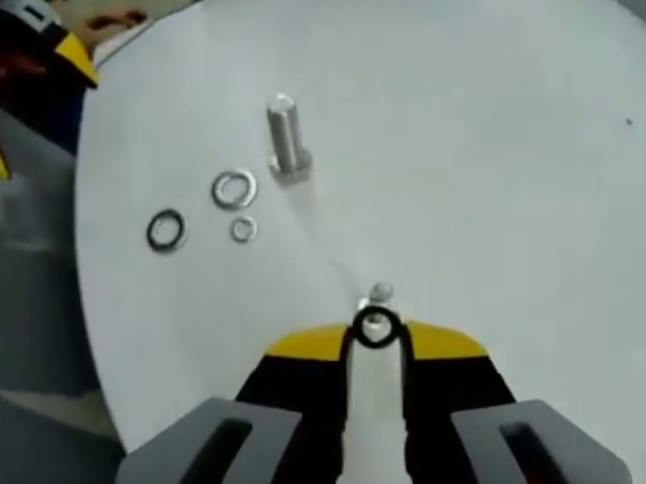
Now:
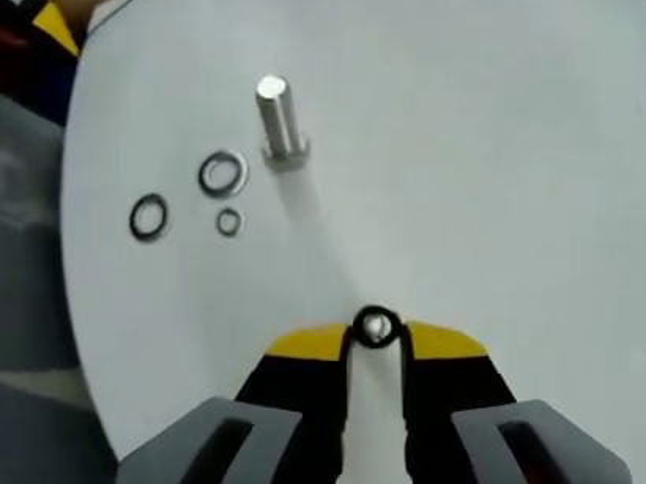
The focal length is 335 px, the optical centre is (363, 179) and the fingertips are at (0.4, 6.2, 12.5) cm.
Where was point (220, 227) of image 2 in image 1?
[234, 235]
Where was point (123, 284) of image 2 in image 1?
[141, 293]
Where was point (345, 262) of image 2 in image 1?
[350, 266]
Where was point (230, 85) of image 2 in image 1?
[234, 112]
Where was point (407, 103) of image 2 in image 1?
[395, 120]
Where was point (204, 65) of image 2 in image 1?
[209, 94]
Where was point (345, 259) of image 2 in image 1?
[350, 257]
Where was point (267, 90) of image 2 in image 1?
[277, 106]
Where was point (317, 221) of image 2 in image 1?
[323, 228]
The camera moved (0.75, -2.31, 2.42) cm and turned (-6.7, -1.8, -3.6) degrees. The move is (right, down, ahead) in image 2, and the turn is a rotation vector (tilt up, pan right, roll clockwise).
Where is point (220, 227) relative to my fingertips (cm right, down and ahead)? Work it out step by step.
Same point in image 1: (234, 235)
Lens distortion: small
Without the rotation = (234, 235) rotated by (6.7, 1.8, 3.6) degrees = (245, 187)
Disparity in y = 187 - 227 = -40 px
Pixels from centre = 187 - 179 = 8 px
Depth = (focal length * move down - pixels from centre * move ahead) / disparity = (335 * (-2.31) - 8 * 2.42) / (-40) = (-773.85 - 19.36) / (-40) = -793.21 / (-40) = 19.8 cm
Right of the camera ≈ -9.1 cm
Down from the camera ≈ 3.1 cm
Offset = (right, down, depth) - fingertips = (-9.1, 3.1, 19.8) - (0.4, 6.2, 12.5) = (-9.5, -3.1, 7.3) cm
Between the fingers? no
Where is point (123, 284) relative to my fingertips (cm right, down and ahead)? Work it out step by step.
Same point in image 1: (141, 293)
Lens distortion: too large to triangulate
Estimated depth ≈ 17.4 cm
Right of the camera ≈ -16.1 cm
Down from the camera ≈ 7.1 cm
Offset = (right, down, depth) - fingertips = (-16.1, 7.1, 17.4) - (0.4, 6.2, 12.5) = (-16.5, 0.9, 4.9) cm
Between the fingers? no
